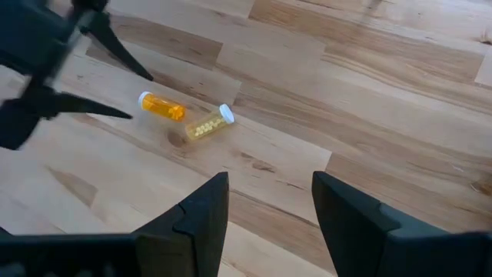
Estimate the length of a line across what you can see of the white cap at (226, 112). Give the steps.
Physical size ≈ 2.7 cm
Edges: (221, 104), (232, 122)
Size in pixels = √((232 − 221)² + (122 − 104)²) = 21 px
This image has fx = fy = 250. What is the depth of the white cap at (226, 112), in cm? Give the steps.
Distance from the camera = focal length × physical size ÷ size in pixels = 250 × 2.7 ÷ 21 = 32.1 cm
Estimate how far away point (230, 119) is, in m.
0.32
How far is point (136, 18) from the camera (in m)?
0.40
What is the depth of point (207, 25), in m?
0.36
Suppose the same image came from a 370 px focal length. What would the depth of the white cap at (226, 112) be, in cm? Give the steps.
Distance from the camera = focal length × physical size ÷ size in pixels = 370 × 2.7 ÷ 21 = 47.6 cm
